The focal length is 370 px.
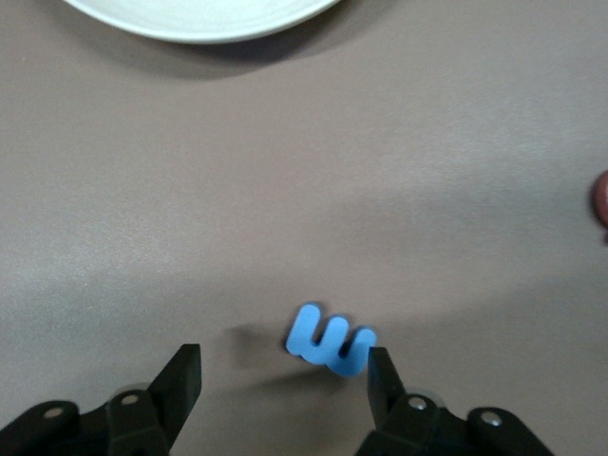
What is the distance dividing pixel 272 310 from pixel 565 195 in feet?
0.485

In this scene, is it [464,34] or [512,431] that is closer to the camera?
[512,431]

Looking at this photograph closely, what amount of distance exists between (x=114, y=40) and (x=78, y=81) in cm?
2.6

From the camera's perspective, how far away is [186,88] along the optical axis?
0.174m

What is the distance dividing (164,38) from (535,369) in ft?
0.716

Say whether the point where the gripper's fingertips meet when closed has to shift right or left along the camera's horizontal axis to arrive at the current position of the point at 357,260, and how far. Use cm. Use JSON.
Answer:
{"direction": "right", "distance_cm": 3.4}

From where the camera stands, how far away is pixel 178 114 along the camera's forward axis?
0.570 ft

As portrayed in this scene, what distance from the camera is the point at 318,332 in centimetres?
17.2

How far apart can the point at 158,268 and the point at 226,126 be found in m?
0.074

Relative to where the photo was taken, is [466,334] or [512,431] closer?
[512,431]

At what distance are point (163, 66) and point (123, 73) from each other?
19mm

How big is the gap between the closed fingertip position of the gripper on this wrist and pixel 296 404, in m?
0.020

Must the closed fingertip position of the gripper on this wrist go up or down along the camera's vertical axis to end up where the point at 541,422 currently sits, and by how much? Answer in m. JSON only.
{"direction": "down", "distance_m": 0.026}

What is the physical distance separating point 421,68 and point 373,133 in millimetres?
38

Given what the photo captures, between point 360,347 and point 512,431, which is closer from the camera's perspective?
point 512,431

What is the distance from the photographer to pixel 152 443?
3.34 inches

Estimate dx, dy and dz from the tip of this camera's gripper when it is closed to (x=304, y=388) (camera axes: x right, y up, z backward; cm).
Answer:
(0.9, -1.1, -0.7)

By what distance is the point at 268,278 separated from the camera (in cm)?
17.2

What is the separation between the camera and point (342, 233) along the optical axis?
172mm

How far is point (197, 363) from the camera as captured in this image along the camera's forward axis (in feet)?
0.499

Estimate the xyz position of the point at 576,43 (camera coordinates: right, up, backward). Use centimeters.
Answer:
(12.7, 8.9, -17.3)

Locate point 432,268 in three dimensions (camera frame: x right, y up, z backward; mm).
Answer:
(59, -17, -172)

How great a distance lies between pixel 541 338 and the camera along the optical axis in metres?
0.170

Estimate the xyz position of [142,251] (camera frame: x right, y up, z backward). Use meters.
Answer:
(-0.077, -0.009, -0.173)

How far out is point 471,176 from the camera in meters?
0.172
